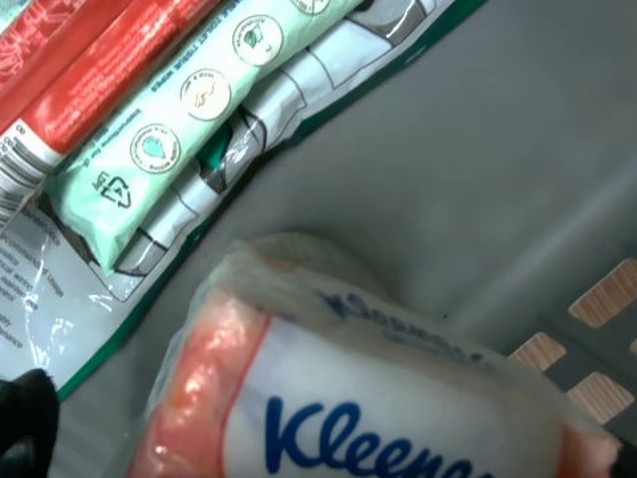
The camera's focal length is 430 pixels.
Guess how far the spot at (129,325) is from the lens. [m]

approximately 0.147 m

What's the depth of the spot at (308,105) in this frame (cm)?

approximately 12.8 cm

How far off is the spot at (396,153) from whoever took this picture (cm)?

approximately 15.0 cm

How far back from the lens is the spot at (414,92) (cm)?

approximately 14.6 cm

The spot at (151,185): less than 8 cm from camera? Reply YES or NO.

NO

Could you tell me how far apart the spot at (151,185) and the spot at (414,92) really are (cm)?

approximately 9.0 cm

